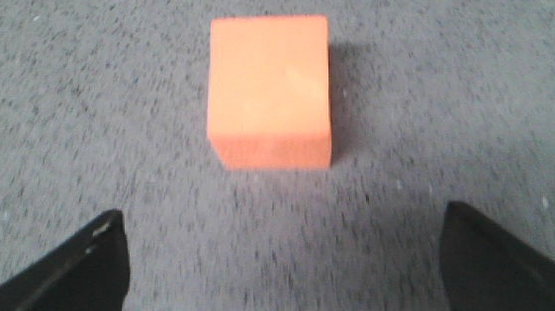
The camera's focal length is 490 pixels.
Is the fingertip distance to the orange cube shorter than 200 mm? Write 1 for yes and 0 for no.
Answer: 1
